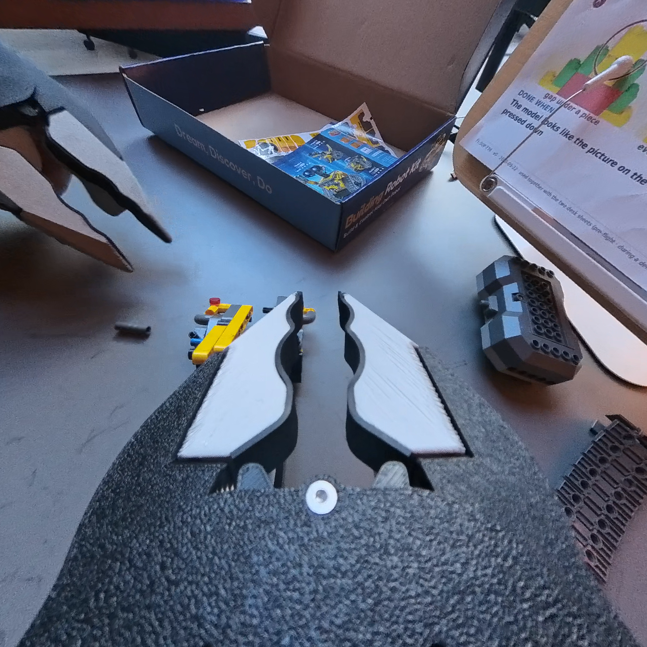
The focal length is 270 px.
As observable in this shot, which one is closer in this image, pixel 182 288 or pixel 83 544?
pixel 83 544

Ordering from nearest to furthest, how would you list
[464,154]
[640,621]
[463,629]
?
[463,629], [640,621], [464,154]

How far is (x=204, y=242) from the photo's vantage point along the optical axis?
0.875 ft

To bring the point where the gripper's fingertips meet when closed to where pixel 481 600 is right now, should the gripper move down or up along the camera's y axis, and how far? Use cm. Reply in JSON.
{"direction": "down", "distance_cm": 5.5}

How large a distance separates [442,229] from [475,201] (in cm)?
7.8

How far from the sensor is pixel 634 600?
5.95 inches

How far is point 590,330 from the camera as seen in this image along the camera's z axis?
0.242 meters

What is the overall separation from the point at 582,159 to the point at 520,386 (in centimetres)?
16.8

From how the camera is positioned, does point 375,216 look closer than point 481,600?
No

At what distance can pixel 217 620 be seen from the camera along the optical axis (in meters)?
0.038

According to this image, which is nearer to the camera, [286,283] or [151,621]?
[151,621]

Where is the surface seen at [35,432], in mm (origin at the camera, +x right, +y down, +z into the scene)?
(-182, 69, 172)

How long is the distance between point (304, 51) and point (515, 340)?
0.479 m

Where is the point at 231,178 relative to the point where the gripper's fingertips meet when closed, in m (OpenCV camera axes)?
(-0.101, -0.147, 0.148)

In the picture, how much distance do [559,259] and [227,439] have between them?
0.836ft

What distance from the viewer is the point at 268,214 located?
11.65 inches

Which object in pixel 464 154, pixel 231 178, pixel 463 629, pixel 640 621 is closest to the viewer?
pixel 463 629

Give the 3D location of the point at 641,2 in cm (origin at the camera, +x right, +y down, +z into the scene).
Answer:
(19.7, -19.9, 16.8)

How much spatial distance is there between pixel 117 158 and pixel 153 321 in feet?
0.415

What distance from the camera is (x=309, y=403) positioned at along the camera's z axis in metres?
0.194

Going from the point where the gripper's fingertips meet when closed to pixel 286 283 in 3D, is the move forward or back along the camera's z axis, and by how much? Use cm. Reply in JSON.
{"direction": "forward", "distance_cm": 9.6}

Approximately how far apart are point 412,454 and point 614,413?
25.1cm

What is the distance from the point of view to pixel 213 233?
0.274m

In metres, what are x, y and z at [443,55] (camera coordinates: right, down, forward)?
(0.138, -0.308, 0.312)

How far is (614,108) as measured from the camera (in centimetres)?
17.9

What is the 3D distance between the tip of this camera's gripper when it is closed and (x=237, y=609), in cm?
12.7

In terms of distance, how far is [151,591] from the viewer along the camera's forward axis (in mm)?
40
